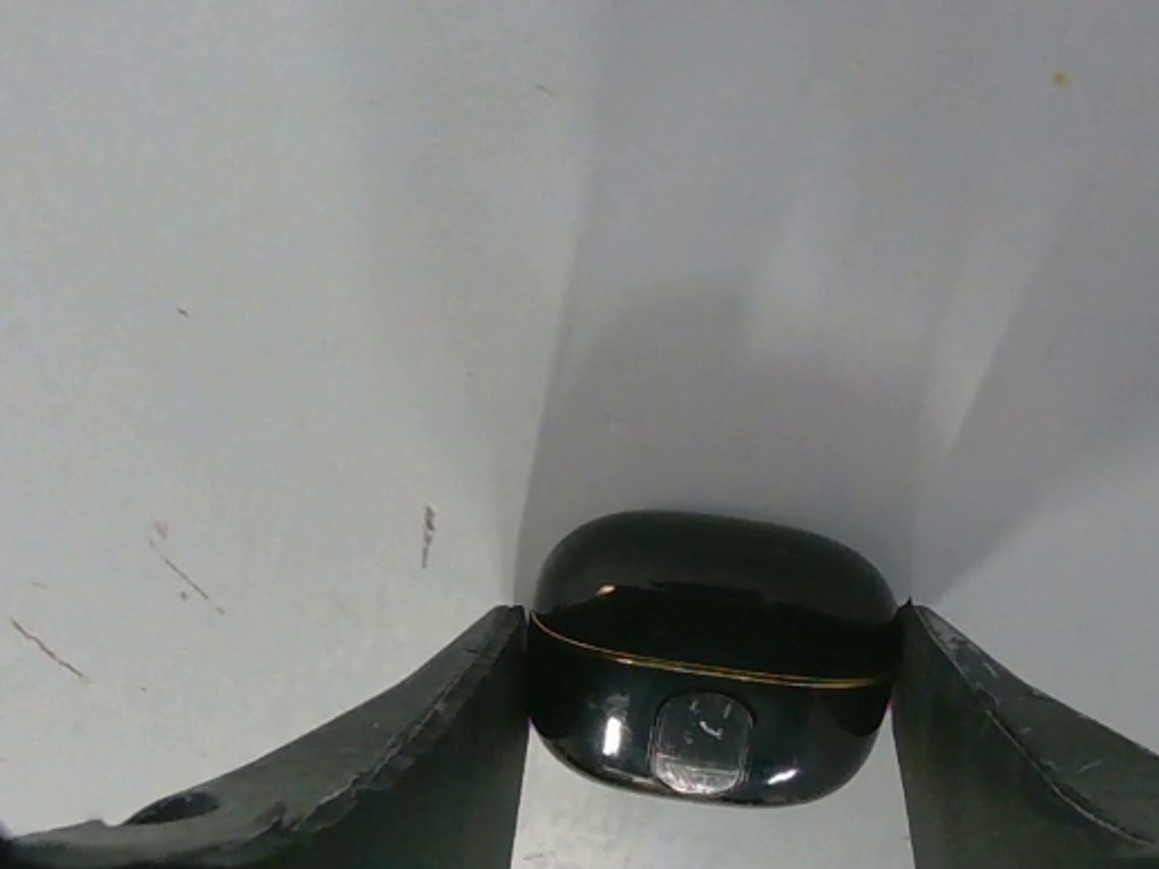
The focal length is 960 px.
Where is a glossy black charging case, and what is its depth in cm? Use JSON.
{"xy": [702, 702], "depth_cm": 13.3}
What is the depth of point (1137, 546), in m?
0.15
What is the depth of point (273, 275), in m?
0.13
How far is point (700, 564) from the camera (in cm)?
13.4
